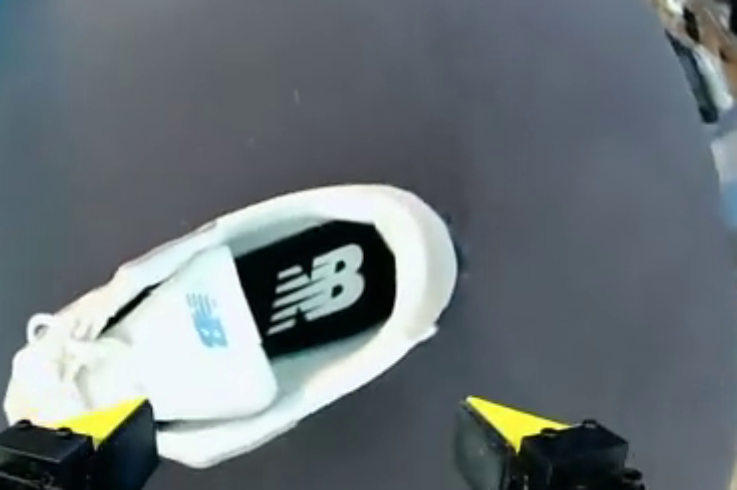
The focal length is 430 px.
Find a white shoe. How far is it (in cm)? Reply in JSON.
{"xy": [286, 304], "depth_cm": 21.3}
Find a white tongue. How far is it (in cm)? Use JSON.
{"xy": [197, 360], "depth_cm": 15.9}
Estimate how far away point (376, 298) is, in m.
0.21
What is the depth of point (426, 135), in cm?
25.7
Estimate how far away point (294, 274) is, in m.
0.21
